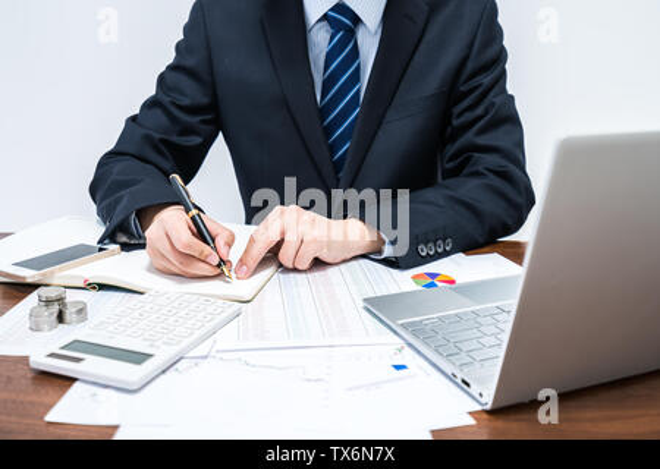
whats closer to the camera the pen at (197, 219) or the laptop keyboard
Tell me briefly. Should be the laptop keyboard.
Give me the longest visible dimension of the white calculator. [millimeters] Tell me briefly. close to 188 mm
The calculator display screen — real length? [millimeters] Tell me briefly. It comes to about 76 mm.
What would you say the width of the pen at (197, 219) is? [millimeters] Tell me briefly. About 11 mm across.
